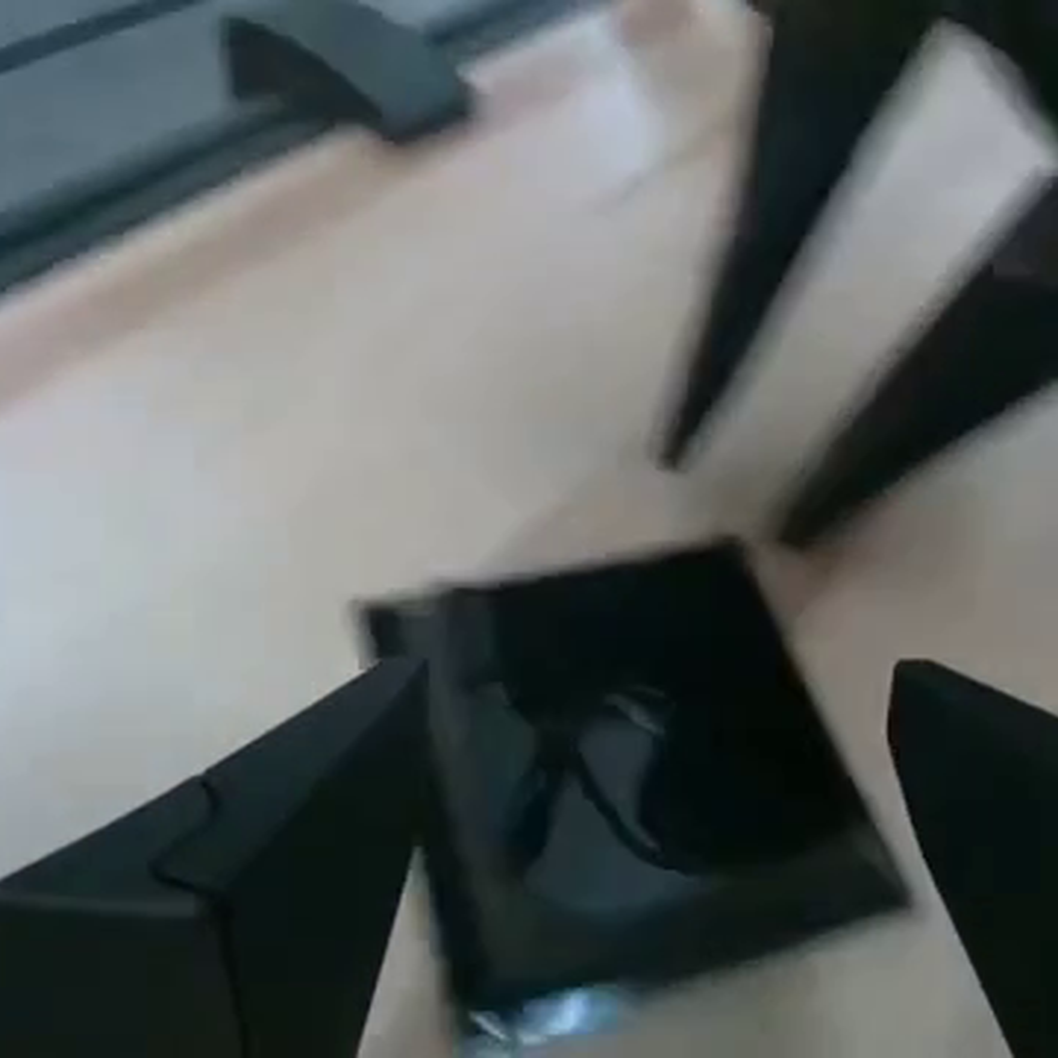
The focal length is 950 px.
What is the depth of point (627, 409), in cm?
17.0
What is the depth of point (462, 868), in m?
0.116
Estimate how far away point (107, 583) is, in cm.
13.6
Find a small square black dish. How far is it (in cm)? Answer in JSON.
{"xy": [650, 839], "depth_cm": 12.0}
